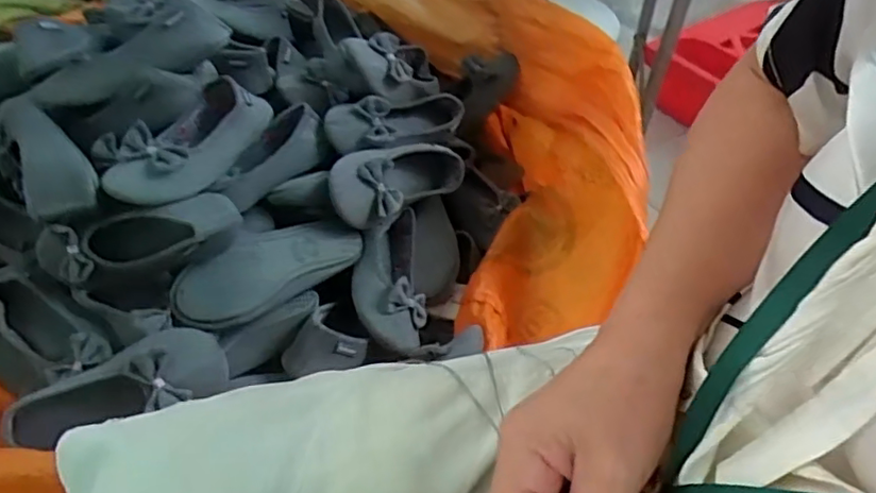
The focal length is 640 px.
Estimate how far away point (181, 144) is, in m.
0.750
